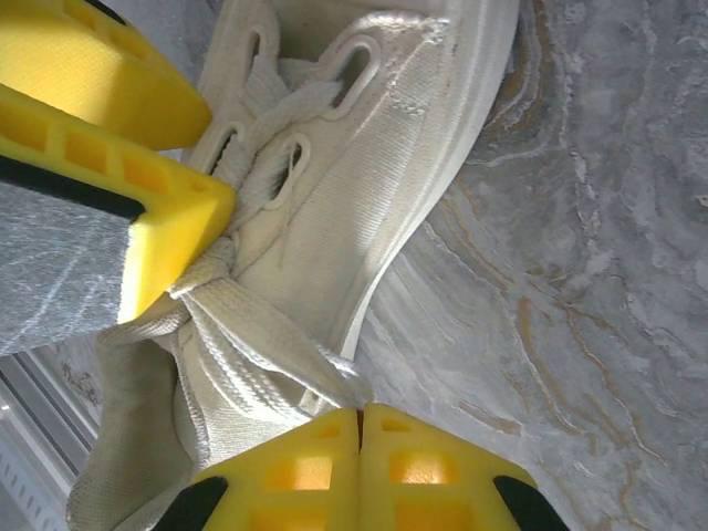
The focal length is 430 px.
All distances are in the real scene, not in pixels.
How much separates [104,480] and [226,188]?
0.110m

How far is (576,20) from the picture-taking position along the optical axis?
136 mm

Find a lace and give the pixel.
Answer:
[310,378]

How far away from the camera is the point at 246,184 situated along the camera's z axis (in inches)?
4.90

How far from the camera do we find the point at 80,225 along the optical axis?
78mm

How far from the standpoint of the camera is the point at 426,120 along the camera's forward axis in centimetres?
12.3

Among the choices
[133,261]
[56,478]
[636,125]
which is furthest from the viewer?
[56,478]

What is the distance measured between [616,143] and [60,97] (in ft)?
0.549

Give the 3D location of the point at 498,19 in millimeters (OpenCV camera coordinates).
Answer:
(41, -71, 122)

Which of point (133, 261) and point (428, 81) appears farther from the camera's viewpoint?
point (428, 81)

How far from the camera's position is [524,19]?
0.142m

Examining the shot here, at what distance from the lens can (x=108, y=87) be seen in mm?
122

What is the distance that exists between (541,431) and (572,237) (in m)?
0.073

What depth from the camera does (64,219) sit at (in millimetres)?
76

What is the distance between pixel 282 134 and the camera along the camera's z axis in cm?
12.2

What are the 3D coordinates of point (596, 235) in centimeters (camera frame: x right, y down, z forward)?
(8.1, -1.0, 14.3)

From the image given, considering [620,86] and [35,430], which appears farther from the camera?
[35,430]

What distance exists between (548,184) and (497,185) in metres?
0.017
